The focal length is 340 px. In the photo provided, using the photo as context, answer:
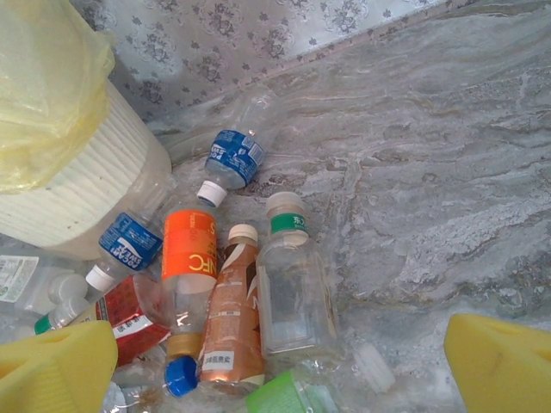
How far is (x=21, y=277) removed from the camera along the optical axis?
0.426 metres

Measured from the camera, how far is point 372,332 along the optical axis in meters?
0.296

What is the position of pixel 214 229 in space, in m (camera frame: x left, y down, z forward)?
(0.071, 0.026, 0.388)

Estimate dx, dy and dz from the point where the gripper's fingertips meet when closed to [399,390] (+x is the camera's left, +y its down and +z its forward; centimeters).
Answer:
(-9.7, 11.2, 17.3)

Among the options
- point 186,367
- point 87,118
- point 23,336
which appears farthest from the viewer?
point 23,336

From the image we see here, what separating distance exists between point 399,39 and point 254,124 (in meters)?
0.256

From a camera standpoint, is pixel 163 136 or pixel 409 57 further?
pixel 163 136

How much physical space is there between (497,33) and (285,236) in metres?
0.381

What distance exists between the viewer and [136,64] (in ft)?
1.780

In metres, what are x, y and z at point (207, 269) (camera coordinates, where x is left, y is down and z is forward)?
(0.072, 0.065, 0.345)

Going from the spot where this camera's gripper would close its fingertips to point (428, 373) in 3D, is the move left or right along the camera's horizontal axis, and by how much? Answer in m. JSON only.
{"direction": "right", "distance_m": 0.120}

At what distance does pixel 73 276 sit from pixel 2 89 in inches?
9.30

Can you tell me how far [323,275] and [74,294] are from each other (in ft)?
1.013

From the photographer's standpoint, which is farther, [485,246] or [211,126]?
[211,126]

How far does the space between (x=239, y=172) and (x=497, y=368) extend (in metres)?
0.348

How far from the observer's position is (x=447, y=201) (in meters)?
0.333

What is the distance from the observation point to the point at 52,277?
41.4 centimetres

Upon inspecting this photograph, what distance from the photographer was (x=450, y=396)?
0.253 metres

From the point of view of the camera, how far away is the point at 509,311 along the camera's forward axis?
26.8 centimetres

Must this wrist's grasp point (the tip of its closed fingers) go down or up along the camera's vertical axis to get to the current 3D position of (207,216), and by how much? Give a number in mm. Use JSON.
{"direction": "up", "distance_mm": 25}

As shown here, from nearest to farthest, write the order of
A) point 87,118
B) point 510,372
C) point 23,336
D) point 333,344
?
point 510,372
point 333,344
point 87,118
point 23,336

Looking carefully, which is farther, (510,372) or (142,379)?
(142,379)

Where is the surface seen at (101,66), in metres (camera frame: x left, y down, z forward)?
(0.180, -0.144, 0.342)

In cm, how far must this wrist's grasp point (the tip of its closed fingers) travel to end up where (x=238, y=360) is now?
19.6

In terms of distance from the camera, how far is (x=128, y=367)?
356mm

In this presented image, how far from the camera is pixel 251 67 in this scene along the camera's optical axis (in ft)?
1.837

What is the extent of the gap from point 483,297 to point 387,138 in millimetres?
201
